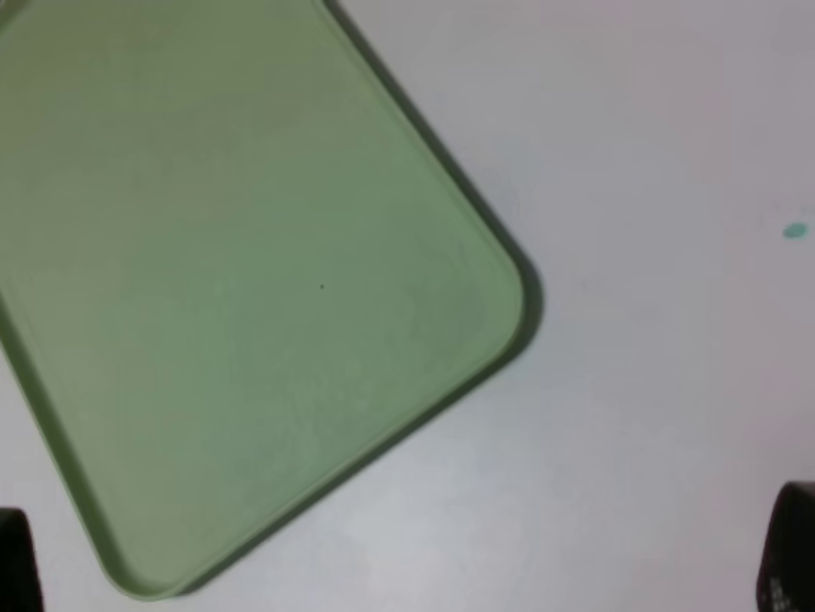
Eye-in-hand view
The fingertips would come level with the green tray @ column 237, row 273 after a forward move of 0.342 metres.
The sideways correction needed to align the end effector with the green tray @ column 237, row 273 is 0.070 metres to the left.
